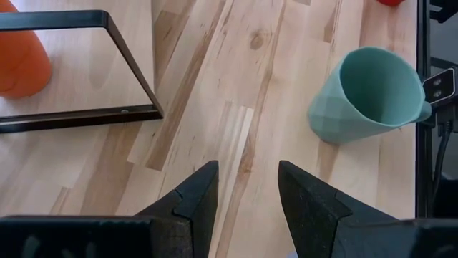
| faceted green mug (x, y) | column 368, row 93 |
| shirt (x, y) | Shirt not visible. |
